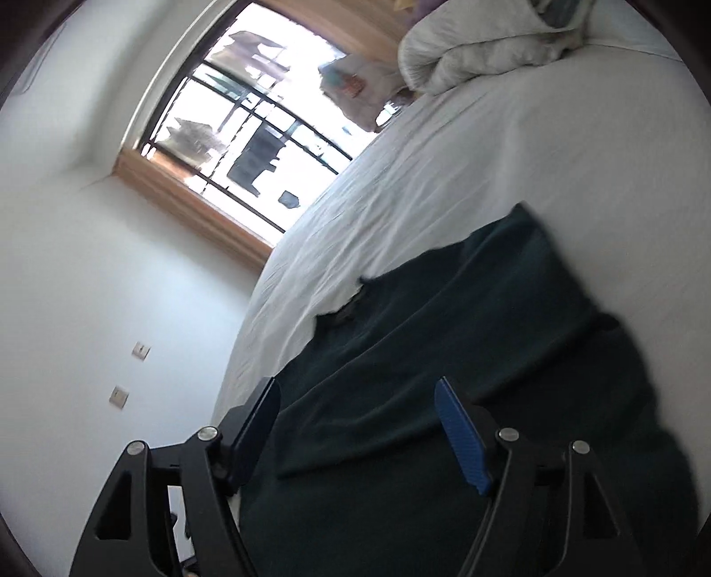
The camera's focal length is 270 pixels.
### Determine whether pixel x=295, y=246 is positioned at a distance of less than 0.5 m from the camera.
nope

### Please give distance of pixel x=342, y=219 from pixel x=295, y=246. I need it in meters.
Roughly 0.377 m.

### At what distance from the camera does pixel x=342, y=219 appear? I need it in meters.
Its depth is about 0.710 m.

